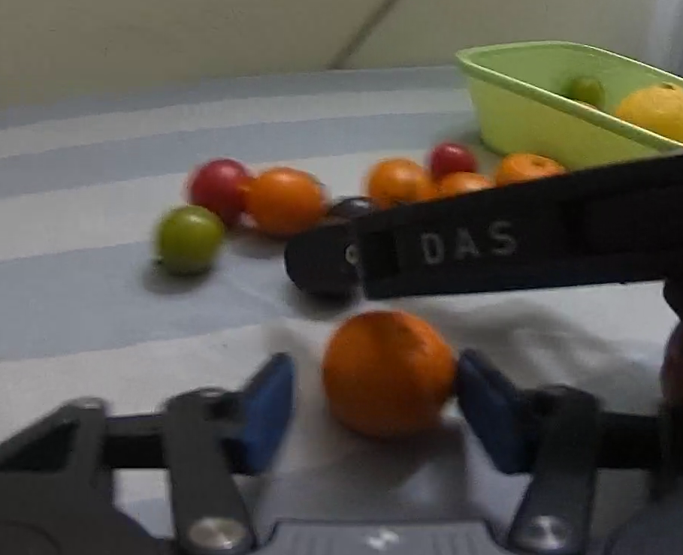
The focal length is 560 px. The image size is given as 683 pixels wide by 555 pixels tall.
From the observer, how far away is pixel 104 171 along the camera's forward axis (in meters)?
0.277

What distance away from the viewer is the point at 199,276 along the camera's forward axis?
21.0 cm

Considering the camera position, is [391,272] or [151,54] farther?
[151,54]

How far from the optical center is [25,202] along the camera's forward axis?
0.247 meters

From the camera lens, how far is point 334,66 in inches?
18.52

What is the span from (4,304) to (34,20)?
0.904 feet

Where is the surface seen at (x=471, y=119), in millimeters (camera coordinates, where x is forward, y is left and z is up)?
(370, -90, 109)

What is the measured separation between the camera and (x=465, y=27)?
49.2 centimetres

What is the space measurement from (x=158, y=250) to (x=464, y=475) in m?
0.131

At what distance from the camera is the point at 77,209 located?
0.802 ft

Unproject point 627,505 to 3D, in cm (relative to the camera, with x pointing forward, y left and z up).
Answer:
(13.3, -7.8, -6.6)

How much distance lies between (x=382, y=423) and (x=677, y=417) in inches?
2.99

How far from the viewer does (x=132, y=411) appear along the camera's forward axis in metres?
0.155

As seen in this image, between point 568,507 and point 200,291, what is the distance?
163 millimetres

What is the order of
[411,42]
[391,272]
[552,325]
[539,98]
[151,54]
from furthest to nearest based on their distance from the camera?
[411,42], [151,54], [539,98], [552,325], [391,272]

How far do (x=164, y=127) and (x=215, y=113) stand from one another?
0.041 meters

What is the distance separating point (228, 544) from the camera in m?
0.060

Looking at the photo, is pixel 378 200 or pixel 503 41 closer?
pixel 378 200

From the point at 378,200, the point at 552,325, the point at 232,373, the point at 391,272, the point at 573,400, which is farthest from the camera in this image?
the point at 378,200

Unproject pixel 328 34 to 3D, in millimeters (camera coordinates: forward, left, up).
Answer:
(449, 13, 208)

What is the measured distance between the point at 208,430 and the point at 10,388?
0.106 meters

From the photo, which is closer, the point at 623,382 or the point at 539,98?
the point at 623,382

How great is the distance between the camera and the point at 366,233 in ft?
0.416
